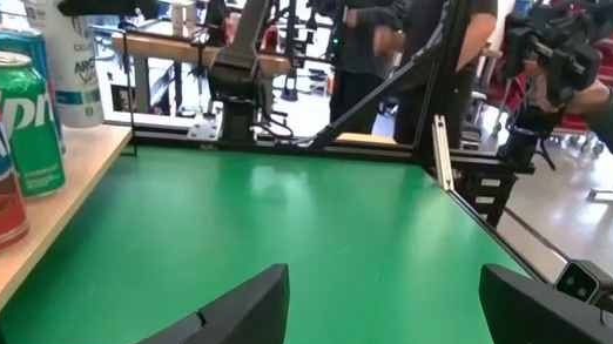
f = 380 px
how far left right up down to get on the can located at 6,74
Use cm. left by 29.1 cm and up by 5.9 cm
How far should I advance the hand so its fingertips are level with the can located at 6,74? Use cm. 22.9 cm
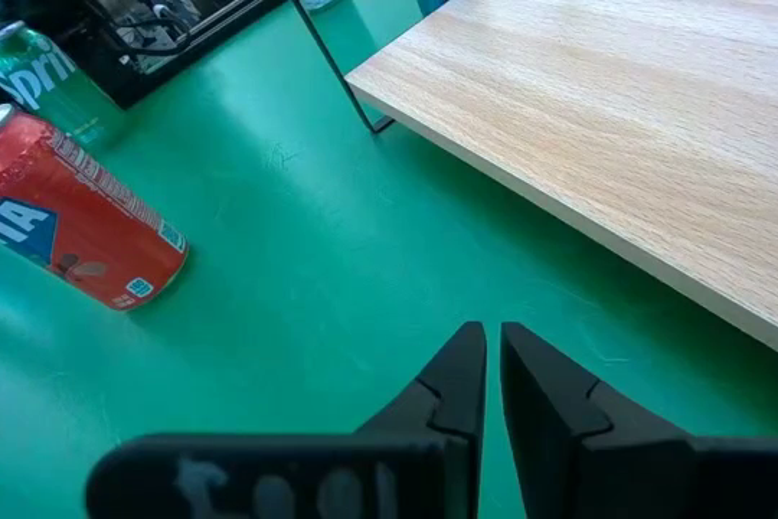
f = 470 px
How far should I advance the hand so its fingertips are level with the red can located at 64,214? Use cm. 14.5 cm
